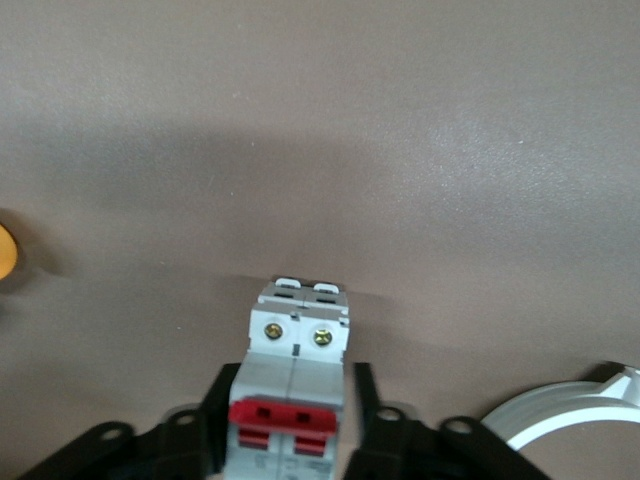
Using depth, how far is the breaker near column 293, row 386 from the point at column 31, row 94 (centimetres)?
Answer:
16.3
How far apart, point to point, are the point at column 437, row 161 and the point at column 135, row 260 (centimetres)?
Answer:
14.1
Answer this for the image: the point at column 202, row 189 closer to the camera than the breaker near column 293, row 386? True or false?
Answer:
false
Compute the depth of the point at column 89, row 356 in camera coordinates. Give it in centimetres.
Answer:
18.8
